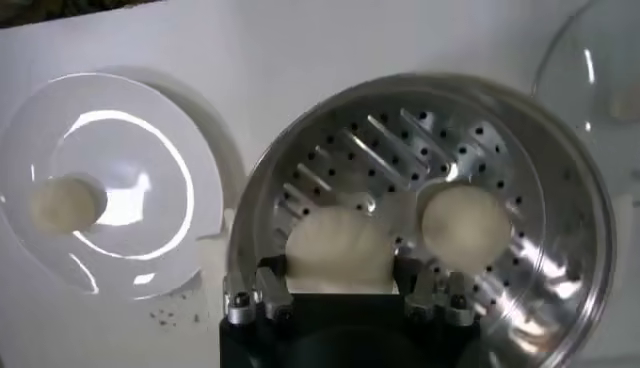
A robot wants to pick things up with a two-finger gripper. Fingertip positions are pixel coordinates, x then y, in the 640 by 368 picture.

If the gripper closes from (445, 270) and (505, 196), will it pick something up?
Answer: Yes

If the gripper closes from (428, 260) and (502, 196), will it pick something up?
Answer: Yes

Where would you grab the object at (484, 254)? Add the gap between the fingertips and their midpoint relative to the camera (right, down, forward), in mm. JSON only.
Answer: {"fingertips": [[428, 259], [494, 187]], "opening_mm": 90, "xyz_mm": [128, 37, 305]}

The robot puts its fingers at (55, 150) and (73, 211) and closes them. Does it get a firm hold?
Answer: No

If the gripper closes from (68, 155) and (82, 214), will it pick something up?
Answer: No

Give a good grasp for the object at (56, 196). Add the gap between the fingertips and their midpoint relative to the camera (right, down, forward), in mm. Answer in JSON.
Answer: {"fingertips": [[64, 175], [73, 234]], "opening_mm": 86, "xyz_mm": [-365, 29, 464]}

